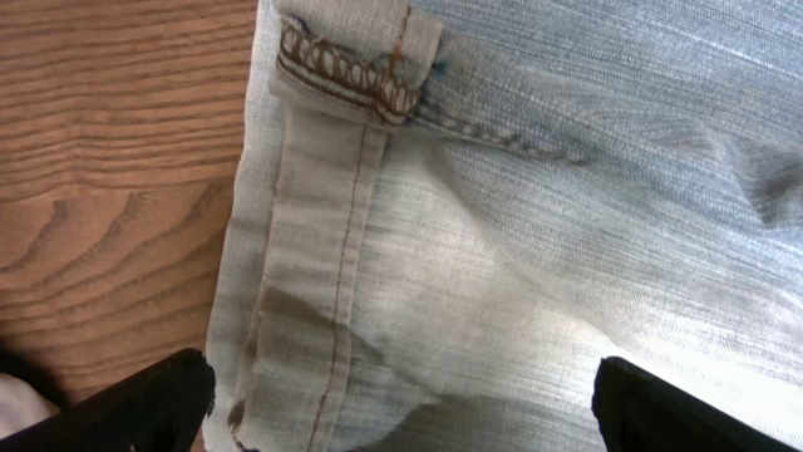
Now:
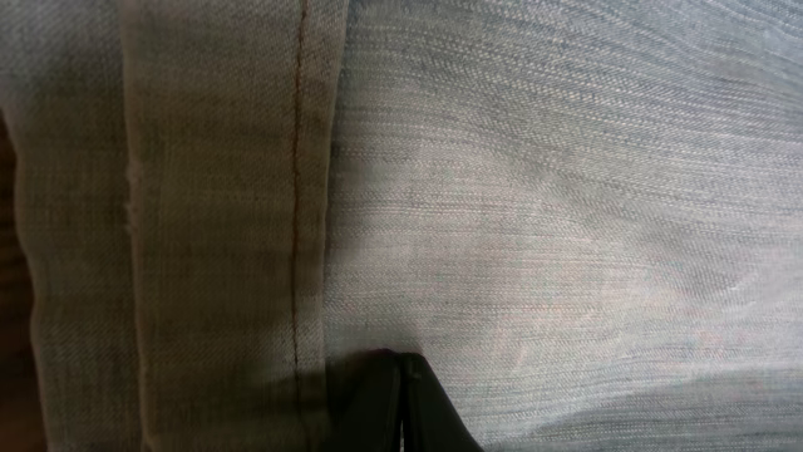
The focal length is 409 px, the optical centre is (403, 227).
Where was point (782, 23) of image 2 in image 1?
out of view
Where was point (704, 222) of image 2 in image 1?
out of view
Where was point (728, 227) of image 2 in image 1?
out of view
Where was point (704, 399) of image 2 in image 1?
out of view
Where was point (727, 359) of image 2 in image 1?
out of view
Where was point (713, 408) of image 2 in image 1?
out of view
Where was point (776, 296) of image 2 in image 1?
out of view
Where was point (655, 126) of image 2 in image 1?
out of view
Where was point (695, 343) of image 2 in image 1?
out of view
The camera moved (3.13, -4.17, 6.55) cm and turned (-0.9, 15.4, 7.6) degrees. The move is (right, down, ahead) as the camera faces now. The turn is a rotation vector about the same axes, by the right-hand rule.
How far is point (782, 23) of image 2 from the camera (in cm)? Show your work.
Match in image 1: out of view, so can't triangulate
Estimated depth ≈ 10.6 cm
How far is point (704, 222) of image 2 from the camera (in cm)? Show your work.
Match in image 1: out of view, so can't triangulate
Estimated depth ≈ 11.4 cm
